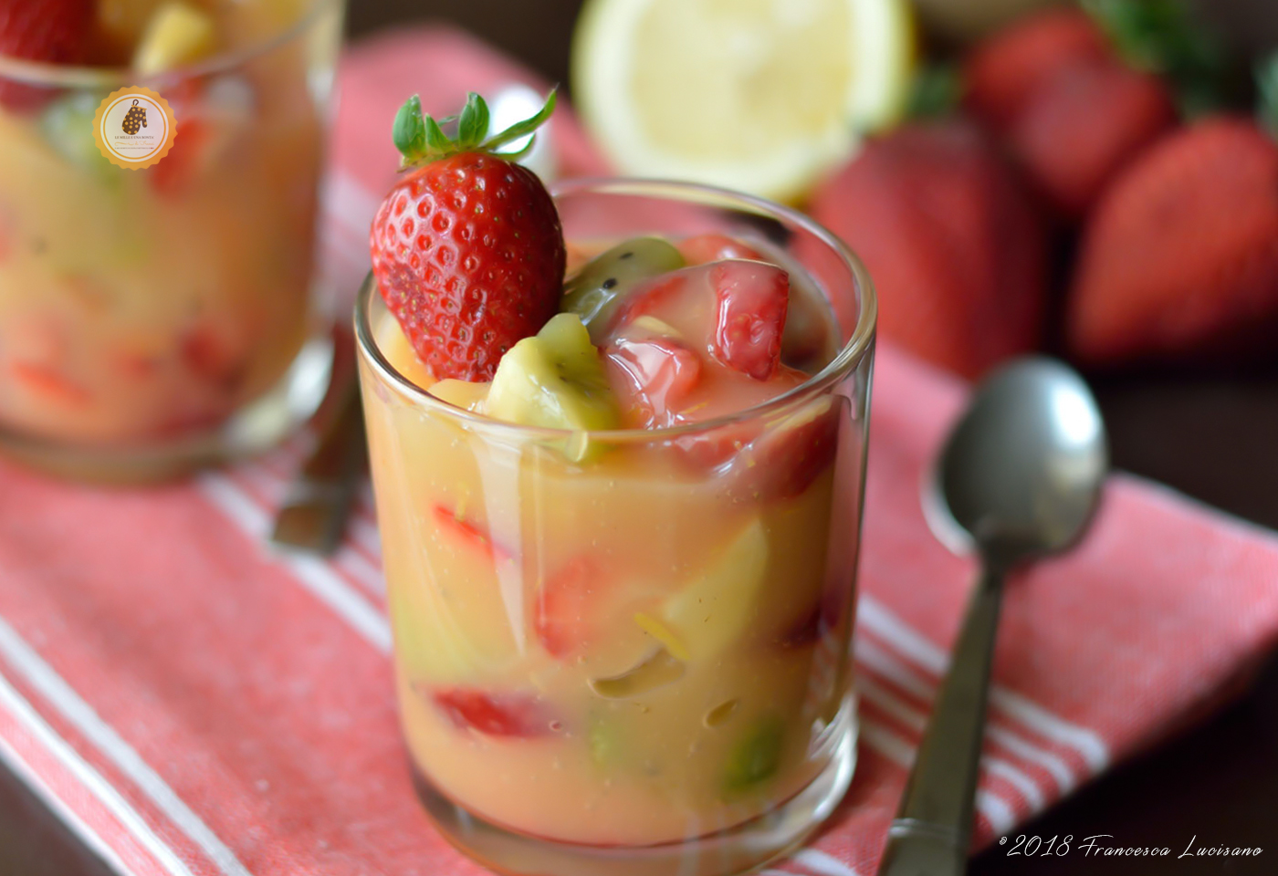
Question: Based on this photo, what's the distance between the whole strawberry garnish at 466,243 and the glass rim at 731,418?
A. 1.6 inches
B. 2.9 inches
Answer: A.

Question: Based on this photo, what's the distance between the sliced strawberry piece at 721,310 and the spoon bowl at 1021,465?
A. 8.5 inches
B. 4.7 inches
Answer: B.

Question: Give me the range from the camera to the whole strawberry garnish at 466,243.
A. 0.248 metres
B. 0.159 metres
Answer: A.

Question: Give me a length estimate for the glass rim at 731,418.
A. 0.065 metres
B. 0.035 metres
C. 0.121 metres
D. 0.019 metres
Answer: A.

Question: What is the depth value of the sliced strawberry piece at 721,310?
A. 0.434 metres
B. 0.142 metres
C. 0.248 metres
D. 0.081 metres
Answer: C.

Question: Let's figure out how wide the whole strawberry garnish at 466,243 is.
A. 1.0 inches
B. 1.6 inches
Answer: A.

